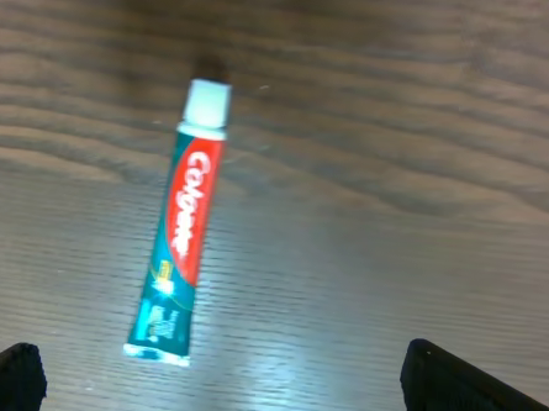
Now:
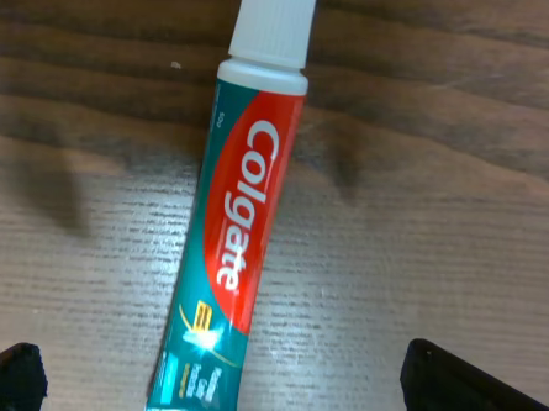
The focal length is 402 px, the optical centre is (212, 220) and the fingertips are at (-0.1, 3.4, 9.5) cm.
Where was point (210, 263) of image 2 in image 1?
[170, 235]
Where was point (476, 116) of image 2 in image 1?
[330, 158]
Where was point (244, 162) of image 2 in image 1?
[188, 174]
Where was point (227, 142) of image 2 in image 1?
[178, 163]
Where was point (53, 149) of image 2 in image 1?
[82, 166]
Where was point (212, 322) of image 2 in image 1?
[170, 275]
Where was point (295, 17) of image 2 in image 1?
[216, 101]
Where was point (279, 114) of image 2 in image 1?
[207, 149]
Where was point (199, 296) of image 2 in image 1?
[162, 256]
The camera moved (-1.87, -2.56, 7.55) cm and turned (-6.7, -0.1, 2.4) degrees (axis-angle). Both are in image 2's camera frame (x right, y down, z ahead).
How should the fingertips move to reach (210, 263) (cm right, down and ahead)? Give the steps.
Match in image 1: (170, 235)
Lens distortion: small
Corrected for the turn = (170, 235) rotated by (6.7, 0.1, -2.4) degrees = (170, 190)
Shift in y = 190 - 263 = -73 px
Pixels from centre = 190 - 220 = -30 px
Depth = (focal length * move down - pixels from centre * move ahead) / shift = (402 * (-2.56) - (-30) * 7.55) / (-73) = (-1029.12 - (-226.5)) / (-73) = -802.62 / (-73) = 11.0 cm
Right of the camera = (x - centre x) * depth / focal length = (210 - 212) * 11.0 / 402 = -0.1 cm
Down from the camera = (y - centre y) * depth / focal length = (263 - 220) * 11.0 / 402 = 1.2 cm
Offset = (right, down, depth) - fingertips = (-0.1, 1.2, 11.0) - (-0.1, 3.4, 9.5) = (0.0, -2.2, 1.5) cm
Would the fingertips close on that exact spot? no
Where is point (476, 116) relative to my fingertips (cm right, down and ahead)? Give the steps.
Match in image 1: (330, 158)
Lens distortion: small
Corrected for the turn = (330, 158) rotated by (6.7, 0.1, -2.4) degrees = (330, 104)
Shift in x = 330 - 476 = -146 px
Pixels from centre = 330 - 212 = 118 px
Depth = (focal length * move right - pixels from centre * move ahead) / shift = (402 * (-1.87) - 118 * 7.55) / (-146) = (-751.74 - 890.9) / (-146) = -1642.64 / (-146) = 11.3 cm
Right of the camera = (x - centre x) * depth / focal length = (476 - 212) * 11.3 / 402 = 7.4 cm
Down from the camera = (y - centre y) * depth / focal length = (116 - 220) * 11.3 / 402 = -2.9 cm
Offset = (right, down, depth) - fingertips = (7.4, -2.9, 11.3) - (-0.1, 3.4, 9.5) = (7.5, -6.3, 1.8) cm
Would the fingertips close on that exact spot? no
